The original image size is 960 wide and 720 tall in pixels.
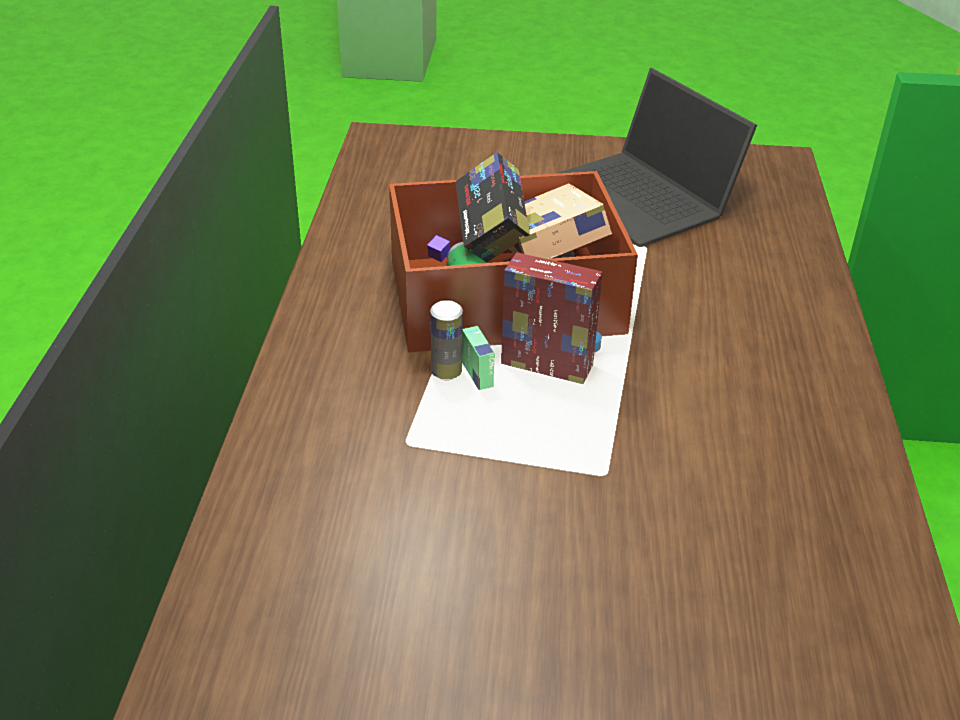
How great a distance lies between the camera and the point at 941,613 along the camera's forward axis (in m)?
1.54

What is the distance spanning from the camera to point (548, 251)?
1982 millimetres

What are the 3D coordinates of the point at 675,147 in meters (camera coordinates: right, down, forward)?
(0.423, -0.459, 2.433)

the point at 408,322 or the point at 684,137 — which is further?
the point at 684,137

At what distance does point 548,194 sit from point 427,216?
0.23 metres

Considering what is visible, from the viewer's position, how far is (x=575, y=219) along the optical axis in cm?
197.4

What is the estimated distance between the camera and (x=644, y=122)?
2.50 m

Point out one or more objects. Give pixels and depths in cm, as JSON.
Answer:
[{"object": "box", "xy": [562, 223], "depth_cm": 197.1}]

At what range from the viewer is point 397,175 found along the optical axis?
2.49 metres

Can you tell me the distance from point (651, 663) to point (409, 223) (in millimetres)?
1019

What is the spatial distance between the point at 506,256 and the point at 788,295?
54.8 cm

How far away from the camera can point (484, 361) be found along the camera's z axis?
1.87 m

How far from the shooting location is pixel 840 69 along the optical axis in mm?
5089

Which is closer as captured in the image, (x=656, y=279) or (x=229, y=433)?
(x=229, y=433)

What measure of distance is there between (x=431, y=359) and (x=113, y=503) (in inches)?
22.09

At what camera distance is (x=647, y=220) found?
2329 millimetres

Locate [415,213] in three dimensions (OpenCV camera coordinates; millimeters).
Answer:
(-123, -280, 2149)

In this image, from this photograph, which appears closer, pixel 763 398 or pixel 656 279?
pixel 763 398
